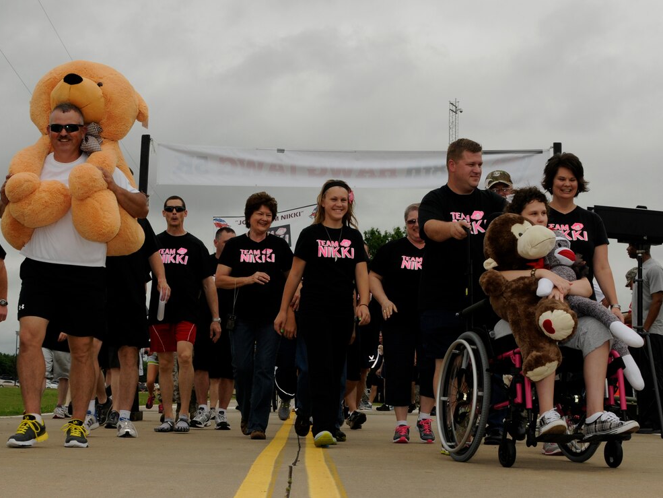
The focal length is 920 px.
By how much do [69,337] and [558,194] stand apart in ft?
12.6

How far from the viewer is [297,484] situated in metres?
4.49

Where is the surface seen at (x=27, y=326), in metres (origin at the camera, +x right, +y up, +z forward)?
(-2.10, -0.53, 6.36)

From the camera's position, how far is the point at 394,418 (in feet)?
46.6

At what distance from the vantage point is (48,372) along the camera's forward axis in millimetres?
13372

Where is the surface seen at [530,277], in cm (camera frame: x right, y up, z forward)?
(120, -17, 555)

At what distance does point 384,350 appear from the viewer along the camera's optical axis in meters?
8.67

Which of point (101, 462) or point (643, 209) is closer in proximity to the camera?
point (101, 462)

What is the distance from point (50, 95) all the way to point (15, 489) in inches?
144

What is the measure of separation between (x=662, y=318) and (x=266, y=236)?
4913 mm

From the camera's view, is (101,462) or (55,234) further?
(55,234)

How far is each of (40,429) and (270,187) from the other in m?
7.42

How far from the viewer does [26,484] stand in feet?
13.9

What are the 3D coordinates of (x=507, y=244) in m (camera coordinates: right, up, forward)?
(1.09, 0.03, 5.74)

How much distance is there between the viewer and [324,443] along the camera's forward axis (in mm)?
6988

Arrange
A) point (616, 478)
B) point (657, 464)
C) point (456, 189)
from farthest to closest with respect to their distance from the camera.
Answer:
point (456, 189), point (657, 464), point (616, 478)

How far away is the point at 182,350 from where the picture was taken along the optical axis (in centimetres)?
911

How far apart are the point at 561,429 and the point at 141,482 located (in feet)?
7.59

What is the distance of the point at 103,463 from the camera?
17.5ft

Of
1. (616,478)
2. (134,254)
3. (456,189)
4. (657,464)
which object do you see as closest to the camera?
(616,478)

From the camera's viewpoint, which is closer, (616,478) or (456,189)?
(616,478)

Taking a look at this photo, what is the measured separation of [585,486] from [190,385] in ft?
17.9

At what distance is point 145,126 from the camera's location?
7535mm
